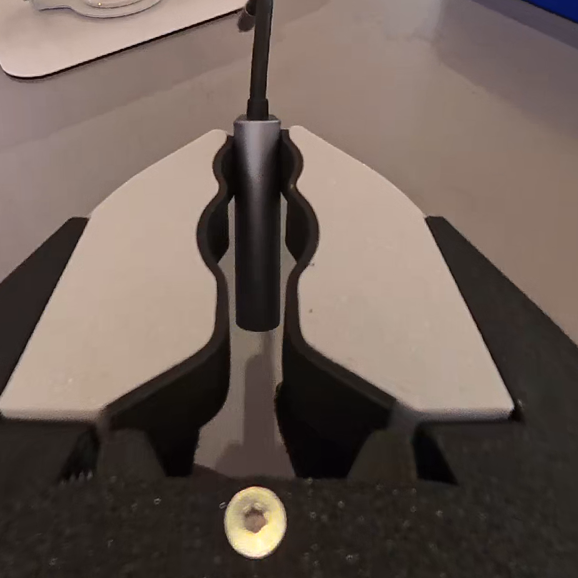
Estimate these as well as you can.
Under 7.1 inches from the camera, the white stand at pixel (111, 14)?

no

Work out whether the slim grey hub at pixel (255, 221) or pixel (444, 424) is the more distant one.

the slim grey hub at pixel (255, 221)

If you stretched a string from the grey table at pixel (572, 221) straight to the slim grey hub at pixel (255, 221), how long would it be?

7.8 inches

